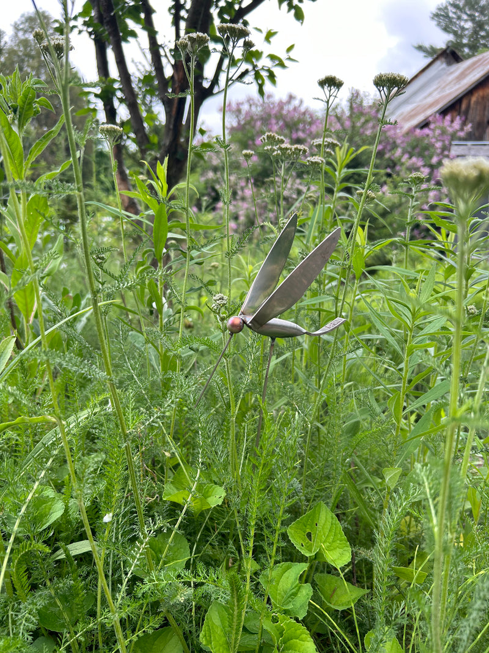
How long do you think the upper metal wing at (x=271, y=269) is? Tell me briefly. 11 cm, roughly.
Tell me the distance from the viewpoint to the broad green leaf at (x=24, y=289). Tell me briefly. Close to 57 cm.
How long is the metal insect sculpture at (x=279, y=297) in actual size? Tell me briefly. around 21 cm
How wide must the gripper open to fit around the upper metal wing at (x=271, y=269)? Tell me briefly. The upper metal wing at (x=271, y=269): about 2 cm.
